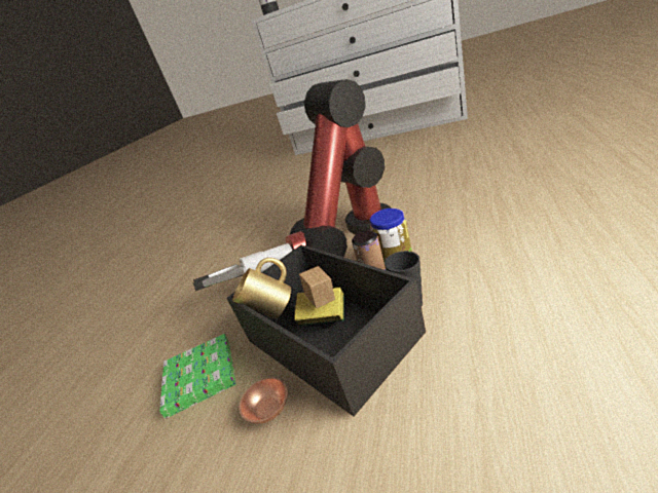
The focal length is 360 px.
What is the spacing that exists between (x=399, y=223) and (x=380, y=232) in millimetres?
42

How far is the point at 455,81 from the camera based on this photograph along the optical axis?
1.464 meters

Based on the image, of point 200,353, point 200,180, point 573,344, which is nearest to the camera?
point 573,344

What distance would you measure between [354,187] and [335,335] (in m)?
0.420

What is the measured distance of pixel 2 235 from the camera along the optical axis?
2200 mm

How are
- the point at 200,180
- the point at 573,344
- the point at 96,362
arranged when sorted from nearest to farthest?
1. the point at 573,344
2. the point at 96,362
3. the point at 200,180

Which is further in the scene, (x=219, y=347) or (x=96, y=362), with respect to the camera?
(x=96, y=362)

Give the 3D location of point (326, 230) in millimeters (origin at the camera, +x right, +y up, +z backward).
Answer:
(-6, 37, -846)

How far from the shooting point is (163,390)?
2.218 ft

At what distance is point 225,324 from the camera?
836mm

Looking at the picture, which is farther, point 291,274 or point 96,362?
point 96,362

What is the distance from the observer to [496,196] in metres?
0.989

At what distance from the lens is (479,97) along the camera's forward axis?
6.247 ft

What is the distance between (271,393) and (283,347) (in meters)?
0.084

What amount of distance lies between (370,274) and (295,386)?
0.236 metres

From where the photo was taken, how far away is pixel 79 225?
191.5 centimetres

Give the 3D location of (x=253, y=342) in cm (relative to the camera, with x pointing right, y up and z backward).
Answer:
(-15.4, -19.6, -74.2)

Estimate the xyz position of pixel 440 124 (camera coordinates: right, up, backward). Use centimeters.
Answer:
(51.4, 56.2, -168.0)

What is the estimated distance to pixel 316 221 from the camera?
0.868 meters

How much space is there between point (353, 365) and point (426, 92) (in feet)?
4.358

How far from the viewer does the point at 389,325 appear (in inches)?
22.28

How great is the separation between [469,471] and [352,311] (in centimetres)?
35.7
